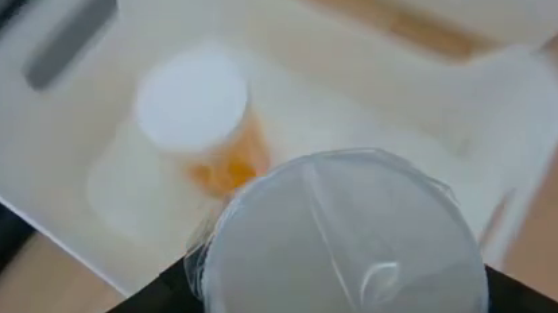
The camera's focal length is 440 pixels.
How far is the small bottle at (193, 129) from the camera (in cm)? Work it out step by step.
Physical size ≈ 3.8 cm
Endpoints: (160, 148), (248, 99)
Apparent size = √((248 - 160)² + (148 - 99)²) = 101 px
Depth = focal length · physical size / apparent size = 440 · 3.8 / 101 = 16.6 cm
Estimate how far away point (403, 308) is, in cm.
6.8
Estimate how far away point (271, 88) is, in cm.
24.5
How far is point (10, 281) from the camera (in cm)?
22.5
